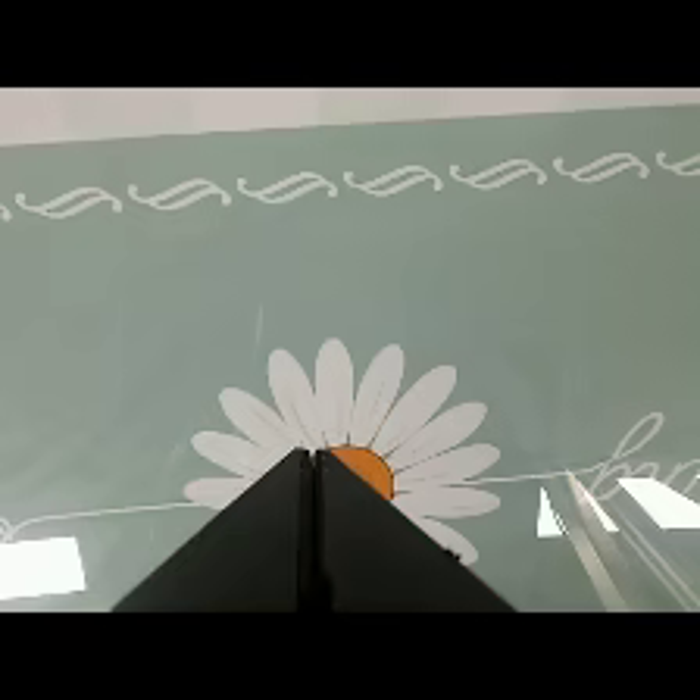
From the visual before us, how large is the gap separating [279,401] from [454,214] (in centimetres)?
9.0

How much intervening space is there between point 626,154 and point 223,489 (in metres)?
0.18

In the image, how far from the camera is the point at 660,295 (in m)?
0.27

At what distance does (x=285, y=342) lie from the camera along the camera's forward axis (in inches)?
10.40

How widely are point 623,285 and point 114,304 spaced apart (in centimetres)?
17.8

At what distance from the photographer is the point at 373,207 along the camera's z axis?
251mm

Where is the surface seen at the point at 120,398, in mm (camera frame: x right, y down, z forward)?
(-73, 13, 266)

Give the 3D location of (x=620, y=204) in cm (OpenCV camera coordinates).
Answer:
(10.1, -5.4, 25.7)

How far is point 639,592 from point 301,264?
0.650 ft

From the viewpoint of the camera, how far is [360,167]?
24.6 centimetres

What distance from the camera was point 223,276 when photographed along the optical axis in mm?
255

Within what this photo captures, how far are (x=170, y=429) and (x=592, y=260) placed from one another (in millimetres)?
161

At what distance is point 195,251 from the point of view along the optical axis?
0.25 metres

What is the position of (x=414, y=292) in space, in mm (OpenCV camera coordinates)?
(31, -25, 262)

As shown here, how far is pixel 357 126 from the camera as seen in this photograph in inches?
9.52

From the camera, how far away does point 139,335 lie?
259 millimetres

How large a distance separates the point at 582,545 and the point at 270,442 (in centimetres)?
13.4

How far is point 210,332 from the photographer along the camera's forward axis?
10.27 inches
